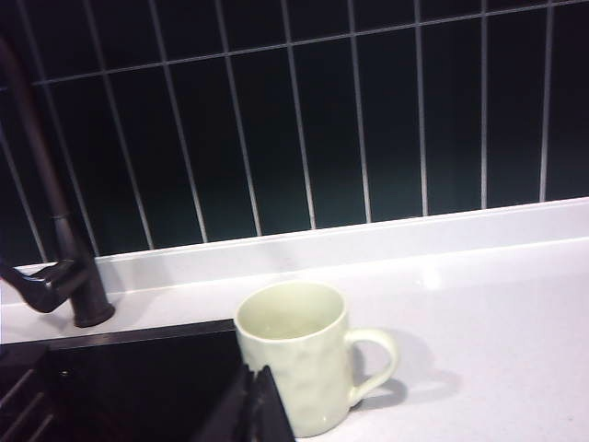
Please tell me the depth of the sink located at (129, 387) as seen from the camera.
Maybe 483 mm.
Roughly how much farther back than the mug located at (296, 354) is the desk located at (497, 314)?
I'd say 149 mm.
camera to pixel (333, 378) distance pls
Its depth is about 303 mm.
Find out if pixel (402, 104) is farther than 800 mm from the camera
no
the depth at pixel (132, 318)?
536 mm.
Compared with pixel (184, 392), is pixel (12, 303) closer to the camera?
no
